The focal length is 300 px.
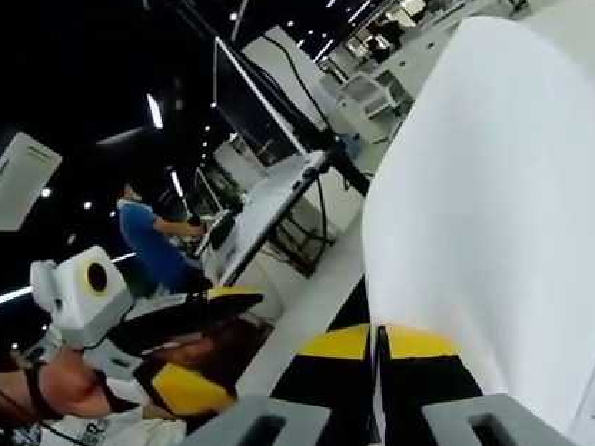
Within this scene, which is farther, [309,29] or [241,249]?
[309,29]

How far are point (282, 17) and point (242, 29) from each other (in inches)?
38.17

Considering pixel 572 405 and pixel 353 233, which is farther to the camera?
pixel 353 233

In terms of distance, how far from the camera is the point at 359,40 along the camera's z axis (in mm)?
4558

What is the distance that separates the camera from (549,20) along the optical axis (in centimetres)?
41.7

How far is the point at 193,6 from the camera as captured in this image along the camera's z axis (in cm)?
50.5

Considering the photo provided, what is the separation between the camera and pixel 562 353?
10.4cm

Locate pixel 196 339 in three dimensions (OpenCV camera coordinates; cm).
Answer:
(-9.7, 10.6, 25.5)

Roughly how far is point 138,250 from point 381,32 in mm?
4706

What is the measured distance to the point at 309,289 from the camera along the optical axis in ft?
1.566

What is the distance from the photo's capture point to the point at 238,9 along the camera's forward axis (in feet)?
10.523

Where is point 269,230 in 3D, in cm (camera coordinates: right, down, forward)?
(-4.0, 1.1, 43.4)

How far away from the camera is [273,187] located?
21.78 inches

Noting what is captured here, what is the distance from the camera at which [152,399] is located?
0.155 meters

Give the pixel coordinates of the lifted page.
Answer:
[502, 206]

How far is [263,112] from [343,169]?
23.4cm

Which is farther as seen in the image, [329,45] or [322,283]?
[329,45]

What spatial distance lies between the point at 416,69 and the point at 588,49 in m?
2.383
